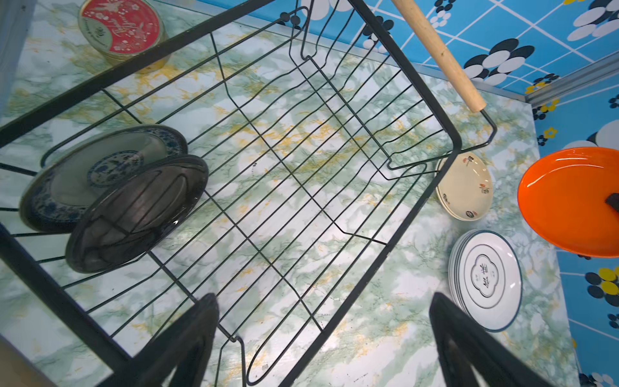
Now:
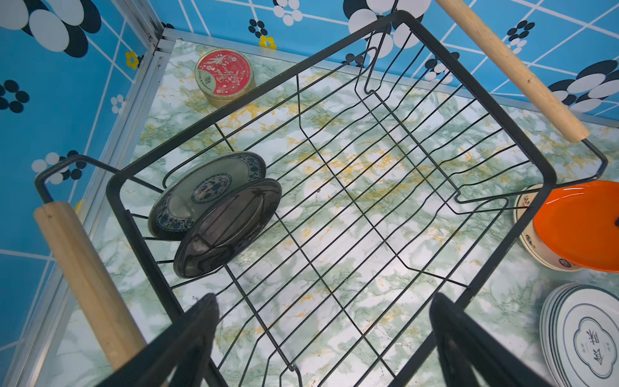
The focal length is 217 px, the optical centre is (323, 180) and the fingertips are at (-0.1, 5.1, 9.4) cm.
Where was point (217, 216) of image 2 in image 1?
[133, 199]
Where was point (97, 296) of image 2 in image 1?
out of view
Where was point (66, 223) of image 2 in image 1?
out of view
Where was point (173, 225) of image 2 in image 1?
[68, 215]
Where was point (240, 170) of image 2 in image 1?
[153, 146]
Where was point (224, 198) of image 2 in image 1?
[134, 179]
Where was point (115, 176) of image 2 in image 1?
out of view
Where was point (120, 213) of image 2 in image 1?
out of view
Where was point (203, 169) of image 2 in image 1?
[95, 147]
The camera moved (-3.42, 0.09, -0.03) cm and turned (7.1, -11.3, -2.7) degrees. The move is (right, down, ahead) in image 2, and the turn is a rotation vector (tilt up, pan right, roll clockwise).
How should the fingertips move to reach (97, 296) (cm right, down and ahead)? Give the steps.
Same point in image 1: out of view, so can't triangulate
Depth: about 14.5 cm
Right of the camera: about -15.1 cm
Down from the camera: about 7.3 cm
Offset = (right, down, depth) - fingertips = (-15.1, 7.3, 14.5) - (-0.1, 5.1, 9.4) = (-15.0, 2.2, 5.1) cm
Would closing now pinch that exact spot? no
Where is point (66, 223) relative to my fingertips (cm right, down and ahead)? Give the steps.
Same point in image 1: out of view, so can't triangulate
Depth: about 15.5 cm
Right of the camera = (x - centre x) * depth / focal length = (66 - 323) * 15.5 / 217 = -18.4 cm
Down from the camera = (y - centre y) * depth / focal length = (223 - 180) * 15.5 / 217 = 3.1 cm
Offset = (right, down, depth) - fingertips = (-18.4, 3.1, 15.5) - (-0.1, 5.1, 9.4) = (-18.3, -2.0, 6.1) cm
Would closing now pinch that exact spot? no
